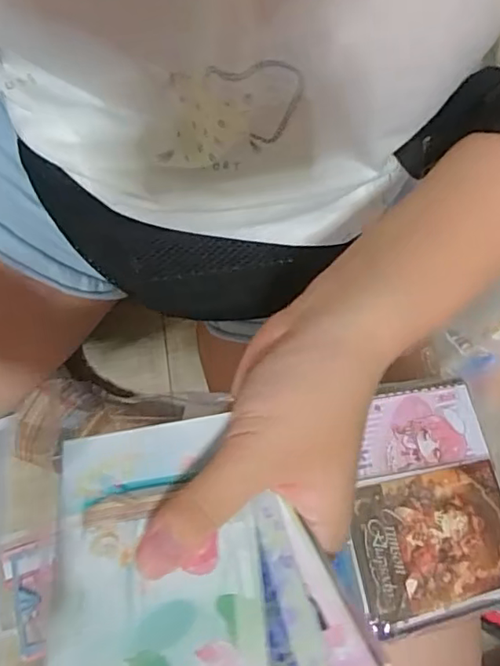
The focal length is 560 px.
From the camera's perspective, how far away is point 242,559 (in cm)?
20.1

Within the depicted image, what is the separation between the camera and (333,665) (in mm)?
179

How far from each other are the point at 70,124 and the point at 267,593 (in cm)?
25.6

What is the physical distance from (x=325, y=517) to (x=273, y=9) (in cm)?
19.3

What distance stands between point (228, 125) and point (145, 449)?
161 mm

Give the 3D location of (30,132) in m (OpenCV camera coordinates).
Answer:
(-0.121, -0.111, 0.316)

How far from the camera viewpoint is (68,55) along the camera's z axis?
11.17 inches

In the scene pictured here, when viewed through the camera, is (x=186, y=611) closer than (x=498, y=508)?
Yes

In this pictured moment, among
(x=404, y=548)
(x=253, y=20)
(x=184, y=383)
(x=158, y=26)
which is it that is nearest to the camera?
(x=253, y=20)

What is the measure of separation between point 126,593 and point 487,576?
0.209m

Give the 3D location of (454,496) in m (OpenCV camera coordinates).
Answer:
(0.116, 0.093, 0.317)

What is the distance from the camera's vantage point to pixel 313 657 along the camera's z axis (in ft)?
0.593

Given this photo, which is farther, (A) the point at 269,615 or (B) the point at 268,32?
(B) the point at 268,32

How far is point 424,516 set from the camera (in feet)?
1.015

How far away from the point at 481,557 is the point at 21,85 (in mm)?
368

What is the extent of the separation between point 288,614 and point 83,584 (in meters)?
0.075

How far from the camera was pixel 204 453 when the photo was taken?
0.223 meters

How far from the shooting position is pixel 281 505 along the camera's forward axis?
209 millimetres

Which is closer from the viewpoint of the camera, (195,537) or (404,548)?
(195,537)

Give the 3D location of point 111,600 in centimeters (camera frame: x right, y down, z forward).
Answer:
(-4.9, 9.5, 20.2)

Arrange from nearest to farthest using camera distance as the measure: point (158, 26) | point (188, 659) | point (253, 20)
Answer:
point (188, 659) → point (253, 20) → point (158, 26)

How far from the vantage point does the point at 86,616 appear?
201 millimetres

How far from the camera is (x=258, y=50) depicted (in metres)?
0.239
